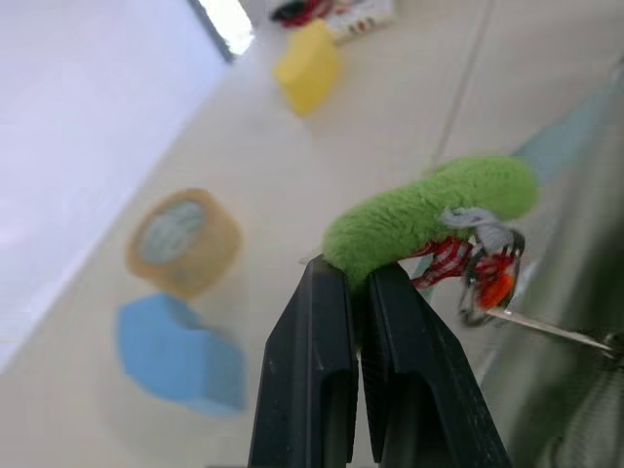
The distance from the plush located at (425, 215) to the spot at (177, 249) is 0.33 m.
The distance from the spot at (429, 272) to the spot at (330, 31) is 0.52 m.
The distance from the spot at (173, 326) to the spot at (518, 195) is 0.29 m.
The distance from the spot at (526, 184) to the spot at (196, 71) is 0.89 m.
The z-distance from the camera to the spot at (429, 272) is 0.09 m.
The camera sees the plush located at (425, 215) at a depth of 0.08 m.
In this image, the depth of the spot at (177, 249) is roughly 0.37 m.
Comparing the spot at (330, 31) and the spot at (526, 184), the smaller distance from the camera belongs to the spot at (526, 184).
